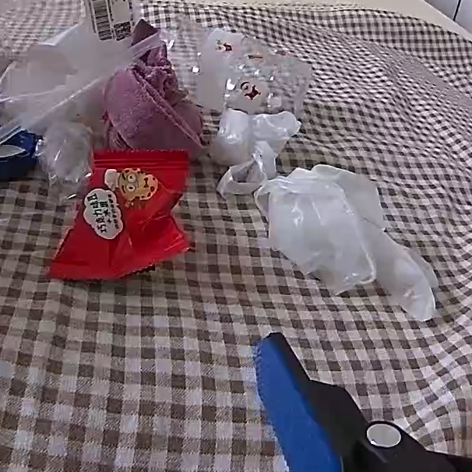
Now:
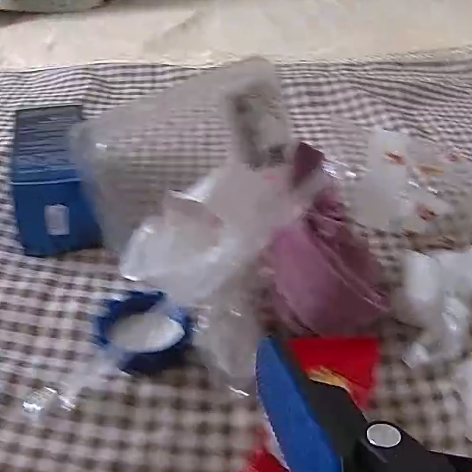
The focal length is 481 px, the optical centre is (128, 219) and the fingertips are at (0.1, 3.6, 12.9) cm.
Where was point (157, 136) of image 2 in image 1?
[25, 13]
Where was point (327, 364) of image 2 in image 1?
[141, 168]
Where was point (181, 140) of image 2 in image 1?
[45, 18]
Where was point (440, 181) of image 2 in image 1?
[265, 66]
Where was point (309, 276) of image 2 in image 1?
[131, 105]
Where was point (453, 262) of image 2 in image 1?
[268, 119]
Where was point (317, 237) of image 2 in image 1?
[142, 79]
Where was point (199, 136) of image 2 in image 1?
[60, 15]
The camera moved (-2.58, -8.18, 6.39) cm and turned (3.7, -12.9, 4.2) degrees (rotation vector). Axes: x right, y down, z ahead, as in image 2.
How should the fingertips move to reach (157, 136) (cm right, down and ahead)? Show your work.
In image 1: (25, 13)
Lens distortion: too large to triangulate
Depth ≈ 26.9 cm
Right of the camera = (x - centre x) * depth / focal length = (157 - 128) * 26.9 / 481 = 1.6 cm
Down from the camera = (y - centre y) * depth / focal length = (136 - 219) * 26.9 / 481 = -4.6 cm
From the fingertips = (right, down, depth) - fingertips = (1.6, -4.6, 26.9) - (0.1, 3.6, 12.9) = (1.5, -8.2, 14.0) cm
Between the fingers? no
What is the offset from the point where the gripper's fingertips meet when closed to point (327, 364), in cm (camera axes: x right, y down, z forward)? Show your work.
In image 1: (141, 168)
Lens distortion: too large to triangulate
Depth ≈ 20.2 cm
Right of the camera ≈ 9.2 cm
Down from the camera ≈ 6.7 cm
From the fingertips = (right, down, depth) - fingertips = (9.2, 6.7, 20.2) - (0.1, 3.6, 12.9) = (9.1, 3.1, 7.3) cm
Between the fingers? no
